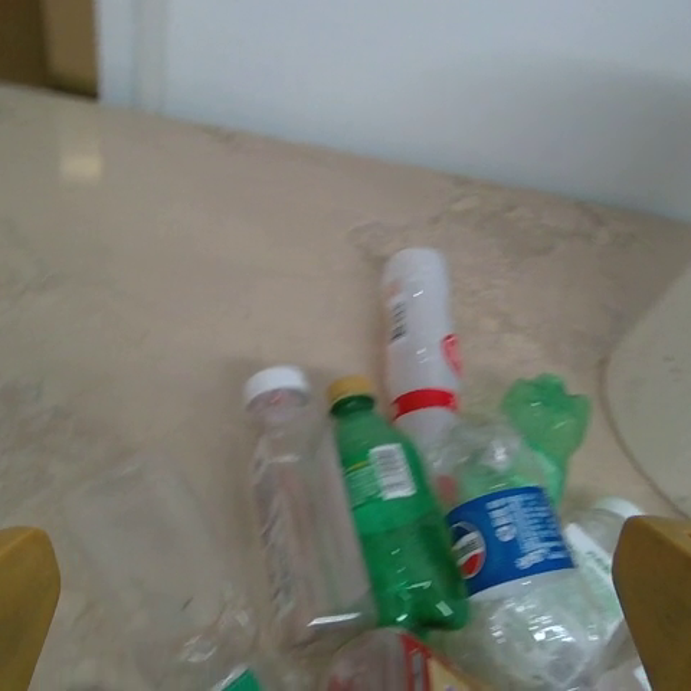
If a detector's box slid from the barcode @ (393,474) onto the blue-capped bottle @ (530,637) by mistake, did it slide right or left?
Answer:
right
Trimming the image from the top edge downward, which of the blue-capped bottle @ (530,637) or the yellow cap @ (354,385) stays visible longer?
Answer:
the blue-capped bottle
Suppose the image is a map with north at the bottom. Is the blue-capped bottle @ (530,637) north of the yellow cap @ (354,385)?
Answer:
yes
If one person said the green bottle @ (419,589) is left of the blue-capped bottle @ (530,637) and another said the blue-capped bottle @ (530,637) is left of the green bottle @ (419,589), which claim would be right, the second claim or the first claim?
Answer:
the first claim
